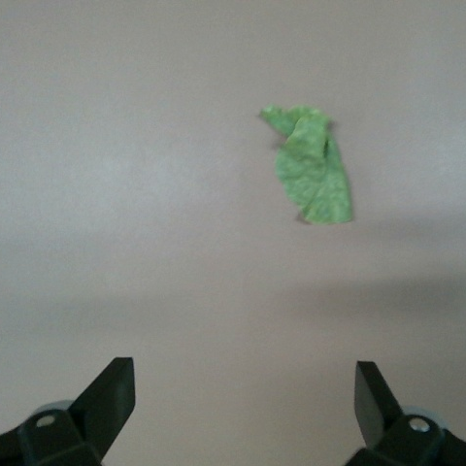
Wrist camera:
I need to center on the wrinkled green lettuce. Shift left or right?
right

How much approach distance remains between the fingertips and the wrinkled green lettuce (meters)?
0.249

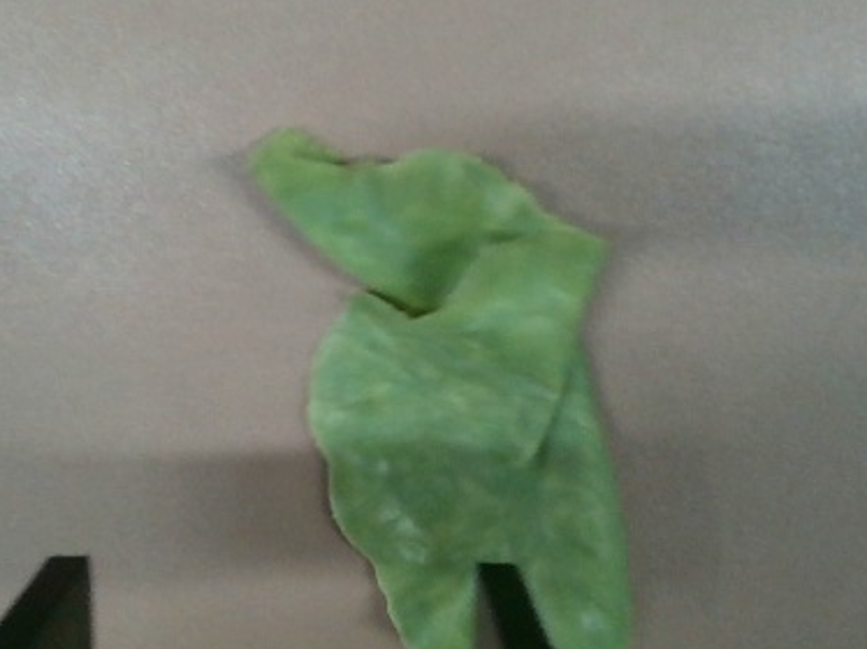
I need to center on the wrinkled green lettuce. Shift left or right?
right

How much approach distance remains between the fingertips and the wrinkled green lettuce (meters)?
0.054

